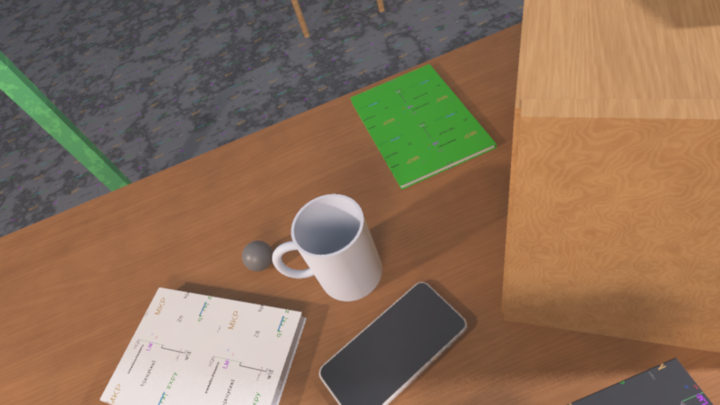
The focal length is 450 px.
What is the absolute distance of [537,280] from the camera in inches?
15.66

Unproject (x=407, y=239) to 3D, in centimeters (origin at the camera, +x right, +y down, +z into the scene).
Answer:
(5.9, 4.7, 57.2)

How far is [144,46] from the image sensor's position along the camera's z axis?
2.492 m

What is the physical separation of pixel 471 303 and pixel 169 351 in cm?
35.4

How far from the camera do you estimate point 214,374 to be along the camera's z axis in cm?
50.4

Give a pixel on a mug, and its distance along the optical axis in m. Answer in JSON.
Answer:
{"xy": [329, 235], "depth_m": 0.555}

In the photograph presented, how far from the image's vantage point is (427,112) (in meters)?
0.682

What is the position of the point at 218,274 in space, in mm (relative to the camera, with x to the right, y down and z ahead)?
(-188, 96, 604)

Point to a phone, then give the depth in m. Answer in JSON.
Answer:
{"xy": [393, 349], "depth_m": 0.486}

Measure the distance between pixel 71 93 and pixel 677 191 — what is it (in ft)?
9.031

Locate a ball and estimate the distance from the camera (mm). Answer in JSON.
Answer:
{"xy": [257, 255], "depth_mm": 564}

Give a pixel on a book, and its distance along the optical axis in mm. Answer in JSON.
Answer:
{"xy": [206, 353], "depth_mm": 520}

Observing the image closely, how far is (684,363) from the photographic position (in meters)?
0.426

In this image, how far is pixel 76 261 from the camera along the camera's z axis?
2.216 ft

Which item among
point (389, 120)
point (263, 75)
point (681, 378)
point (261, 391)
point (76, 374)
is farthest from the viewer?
point (263, 75)

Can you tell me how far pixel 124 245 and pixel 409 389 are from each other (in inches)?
18.47

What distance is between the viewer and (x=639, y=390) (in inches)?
11.19

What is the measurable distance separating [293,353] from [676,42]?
0.448 m

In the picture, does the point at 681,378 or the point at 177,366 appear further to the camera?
the point at 177,366

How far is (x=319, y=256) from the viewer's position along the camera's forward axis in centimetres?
45.7

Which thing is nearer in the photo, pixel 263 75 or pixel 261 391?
pixel 261 391
